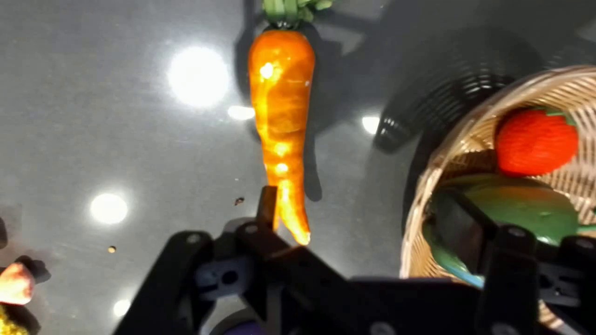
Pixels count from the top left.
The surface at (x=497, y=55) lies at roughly 24.3 cm from the camera.
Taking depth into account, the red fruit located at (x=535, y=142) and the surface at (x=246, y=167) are 20.2 cm apart.
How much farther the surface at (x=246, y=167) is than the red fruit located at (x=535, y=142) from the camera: 5.0 cm.
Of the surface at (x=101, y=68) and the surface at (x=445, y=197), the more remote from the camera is the surface at (x=101, y=68).
